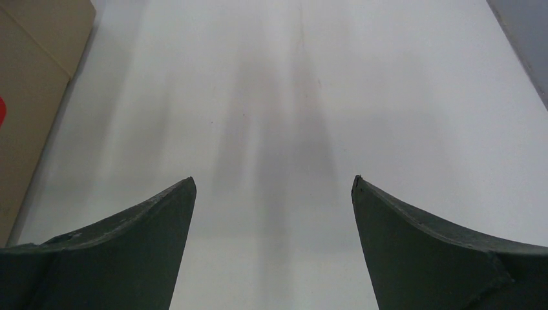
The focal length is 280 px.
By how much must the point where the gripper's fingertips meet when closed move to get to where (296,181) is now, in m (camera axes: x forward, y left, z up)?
(0.086, -0.018, -0.005)

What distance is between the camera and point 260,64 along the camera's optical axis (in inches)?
11.64

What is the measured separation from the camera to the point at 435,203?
8.75 inches

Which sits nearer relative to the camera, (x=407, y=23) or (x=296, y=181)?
(x=296, y=181)

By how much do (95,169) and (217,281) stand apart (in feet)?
0.488

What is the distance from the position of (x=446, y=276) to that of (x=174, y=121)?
0.820 ft

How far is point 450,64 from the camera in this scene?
0.944 ft

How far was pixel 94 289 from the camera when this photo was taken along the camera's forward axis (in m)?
0.067

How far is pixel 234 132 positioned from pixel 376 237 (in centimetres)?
17.3

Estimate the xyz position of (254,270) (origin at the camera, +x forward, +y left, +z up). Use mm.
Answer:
(205, 16, -85)

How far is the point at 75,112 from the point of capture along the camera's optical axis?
274mm

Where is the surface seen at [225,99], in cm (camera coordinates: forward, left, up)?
(27.6, 5.0, 5.5)

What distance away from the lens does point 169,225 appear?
113mm

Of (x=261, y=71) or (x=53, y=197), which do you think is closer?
(x=53, y=197)

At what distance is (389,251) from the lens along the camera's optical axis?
103mm

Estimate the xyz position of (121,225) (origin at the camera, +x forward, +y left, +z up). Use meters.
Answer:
(0.087, 0.049, -0.022)

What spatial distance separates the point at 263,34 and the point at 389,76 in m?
0.146

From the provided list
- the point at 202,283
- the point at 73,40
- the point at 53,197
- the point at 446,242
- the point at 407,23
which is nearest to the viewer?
the point at 446,242

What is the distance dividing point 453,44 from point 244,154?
25.8 centimetres

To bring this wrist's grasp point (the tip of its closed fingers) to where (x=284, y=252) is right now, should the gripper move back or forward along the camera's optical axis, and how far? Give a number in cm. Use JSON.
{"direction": "forward", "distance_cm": 6.0}

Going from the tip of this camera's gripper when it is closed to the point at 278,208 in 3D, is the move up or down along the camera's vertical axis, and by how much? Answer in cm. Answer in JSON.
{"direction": "down", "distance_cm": 2.6}

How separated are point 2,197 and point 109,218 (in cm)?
18.7

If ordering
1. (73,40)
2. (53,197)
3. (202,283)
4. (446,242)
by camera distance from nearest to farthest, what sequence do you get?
(446,242) → (202,283) → (53,197) → (73,40)

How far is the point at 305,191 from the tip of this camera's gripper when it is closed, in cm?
8.7

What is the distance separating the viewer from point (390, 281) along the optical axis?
0.335ft

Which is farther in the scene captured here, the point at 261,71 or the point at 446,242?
the point at 261,71

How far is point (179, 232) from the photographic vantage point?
0.411ft
